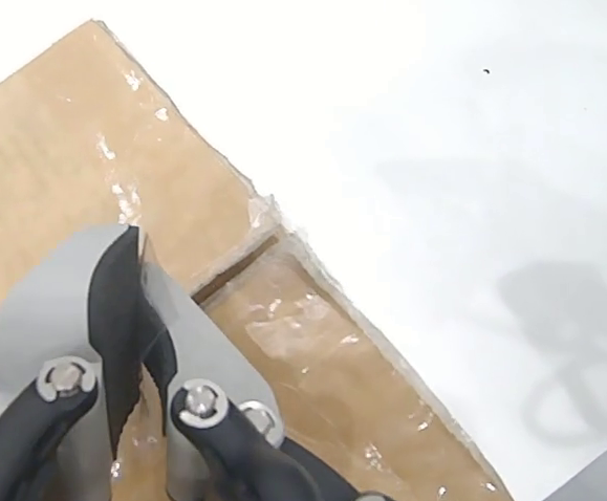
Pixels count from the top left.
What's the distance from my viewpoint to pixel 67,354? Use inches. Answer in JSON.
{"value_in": 3.5}
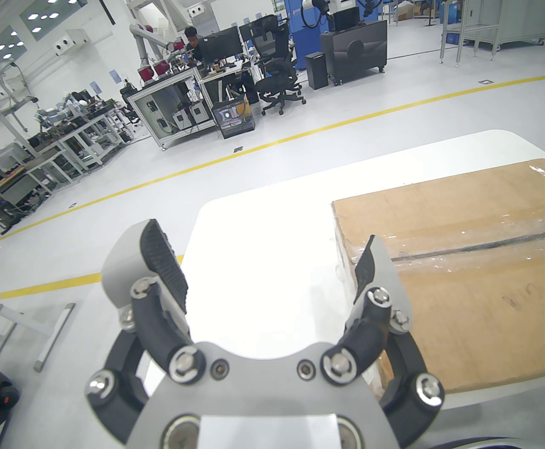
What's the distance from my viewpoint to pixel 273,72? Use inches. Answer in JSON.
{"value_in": 115.7}
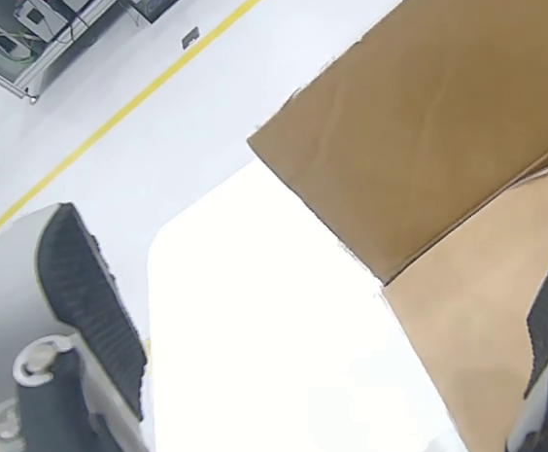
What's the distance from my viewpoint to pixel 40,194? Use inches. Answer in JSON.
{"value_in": 105.6}
